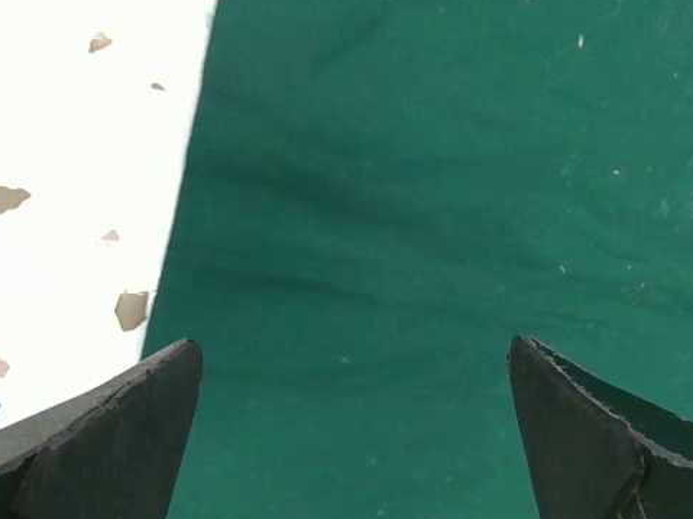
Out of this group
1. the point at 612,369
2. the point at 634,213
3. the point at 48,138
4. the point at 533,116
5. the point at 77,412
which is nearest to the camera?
the point at 77,412

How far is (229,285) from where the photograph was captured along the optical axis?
9.16 inches

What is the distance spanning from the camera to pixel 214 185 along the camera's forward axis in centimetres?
22.1

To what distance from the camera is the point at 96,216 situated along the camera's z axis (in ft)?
0.714

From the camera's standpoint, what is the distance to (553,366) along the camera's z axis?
0.114 m

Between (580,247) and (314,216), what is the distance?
0.416 ft

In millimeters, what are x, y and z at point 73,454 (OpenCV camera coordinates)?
(-41, 29, 88)

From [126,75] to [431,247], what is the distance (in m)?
0.137

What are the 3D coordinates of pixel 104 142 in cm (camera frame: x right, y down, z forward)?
(-8.8, -4.3, 21.2)

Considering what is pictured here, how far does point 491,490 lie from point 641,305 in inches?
4.80

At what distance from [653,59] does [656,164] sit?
4.8cm

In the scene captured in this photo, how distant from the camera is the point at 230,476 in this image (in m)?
0.256

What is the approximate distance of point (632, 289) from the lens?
0.270 m

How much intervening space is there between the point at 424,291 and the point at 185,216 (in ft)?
0.345

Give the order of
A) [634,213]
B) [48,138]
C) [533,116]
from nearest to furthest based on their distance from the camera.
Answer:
[48,138]
[533,116]
[634,213]

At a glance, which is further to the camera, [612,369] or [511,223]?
[612,369]

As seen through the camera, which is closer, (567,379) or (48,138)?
(567,379)

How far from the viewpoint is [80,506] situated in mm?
90

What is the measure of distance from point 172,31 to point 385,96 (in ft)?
0.269

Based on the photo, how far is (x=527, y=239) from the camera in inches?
9.94

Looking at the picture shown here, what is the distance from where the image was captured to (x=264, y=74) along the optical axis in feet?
0.702

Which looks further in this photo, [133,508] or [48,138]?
[48,138]

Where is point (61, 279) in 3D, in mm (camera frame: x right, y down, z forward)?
(-108, 8, 221)
